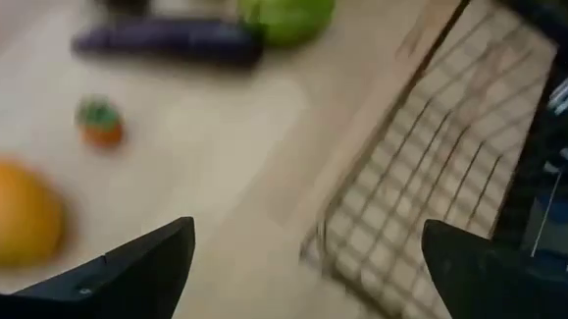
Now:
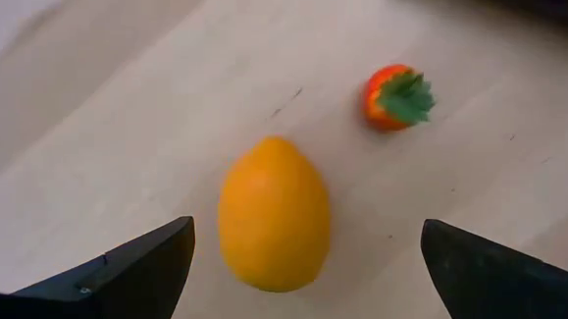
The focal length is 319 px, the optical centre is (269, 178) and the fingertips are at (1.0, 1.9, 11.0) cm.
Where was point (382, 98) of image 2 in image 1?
[80, 121]
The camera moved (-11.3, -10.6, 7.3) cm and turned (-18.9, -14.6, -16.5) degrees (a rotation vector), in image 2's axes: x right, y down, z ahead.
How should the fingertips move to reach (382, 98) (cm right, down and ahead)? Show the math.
Match in image 1: (80, 121)
Lens distortion: small
Corrected for the turn = (80, 121) rotated by (18.9, 14.6, 16.5) degrees = (198, -29)
Parallax in x = 198 - 382 = -184 px
Pixels from centre = 198 - 269 = -71 px
Depth = (focal length · move right - pixels from centre · move ahead) / parallax = (319 · (-11.3) - (-71) · 7.3) / (-184) = (-3604.7 - (-518.3)) / (-184) = -3086.4 / (-184) = 16.8 cm
Right of the camera = (x - centre x) · depth / focal length = (382 - 269) · 16.8 / 319 = 6.0 cm
Down from the camera = (y - centre y) · depth / focal length = (98 - 178) · 16.8 / 319 = -4.2 cm
From the fingertips = (right, down, depth) - fingertips = (6.0, -4.2, 16.8) - (1.0, 1.9, 11.0) = (5.0, -6.1, 5.8) cm
Would the fingertips close on that exact spot? no
